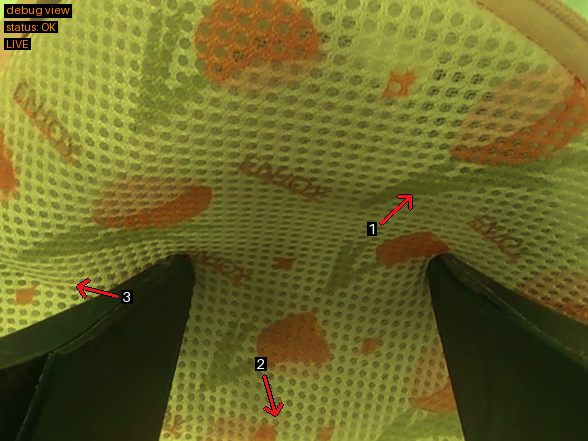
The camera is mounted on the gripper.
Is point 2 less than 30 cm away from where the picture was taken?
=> yes
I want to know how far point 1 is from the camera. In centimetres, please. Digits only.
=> 11.6
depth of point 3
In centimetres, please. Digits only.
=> 13.5
